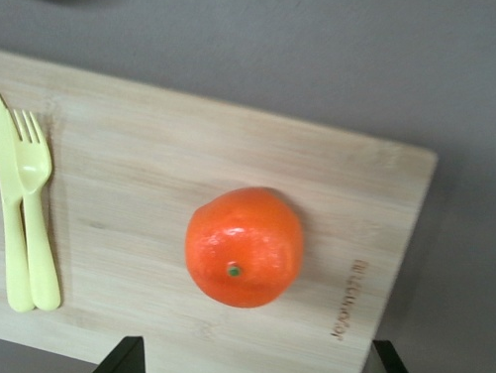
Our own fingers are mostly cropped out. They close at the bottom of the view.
1. Relative to my gripper, is the cutting board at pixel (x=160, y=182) on the left or the right?
left
2. How far away along the pointing direction is the cutting board from the gripper fingertips? I need it in cm. A rough figure will do.
11
